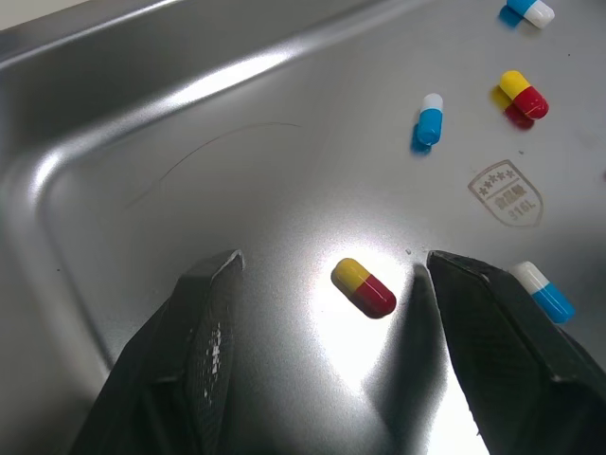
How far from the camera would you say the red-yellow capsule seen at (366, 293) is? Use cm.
10.0 cm
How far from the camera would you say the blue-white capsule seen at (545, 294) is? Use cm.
10.1 cm
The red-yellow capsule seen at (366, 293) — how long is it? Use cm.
1.9 cm
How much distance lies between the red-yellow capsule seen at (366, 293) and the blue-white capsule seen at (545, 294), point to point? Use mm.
49 mm
